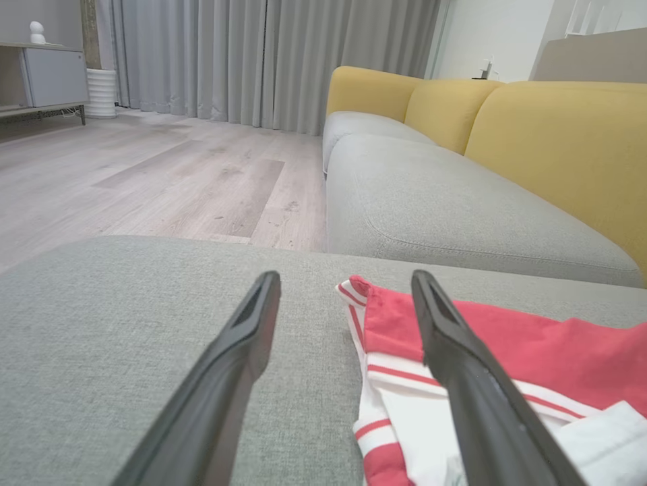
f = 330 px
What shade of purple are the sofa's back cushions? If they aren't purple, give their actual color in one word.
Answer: Yellow
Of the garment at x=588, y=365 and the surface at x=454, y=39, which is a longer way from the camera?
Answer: Between the garment at x=588, y=365 and the surface at x=454, y=39, the one lying at greater depth is the surface at x=454, y=39.
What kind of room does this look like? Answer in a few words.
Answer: A living room
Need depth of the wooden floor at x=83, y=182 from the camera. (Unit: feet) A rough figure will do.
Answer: In this image, the depth of the wooden floor at x=83, y=182 is roughly 5 feet.
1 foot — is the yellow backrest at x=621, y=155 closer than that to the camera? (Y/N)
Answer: N
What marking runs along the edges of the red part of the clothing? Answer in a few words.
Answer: Red and white stripes
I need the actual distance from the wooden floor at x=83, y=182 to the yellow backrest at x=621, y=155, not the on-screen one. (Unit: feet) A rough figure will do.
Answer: The direct distance between the wooden floor at x=83, y=182 and the yellow backrest at x=621, y=155 works out to 6 feet.
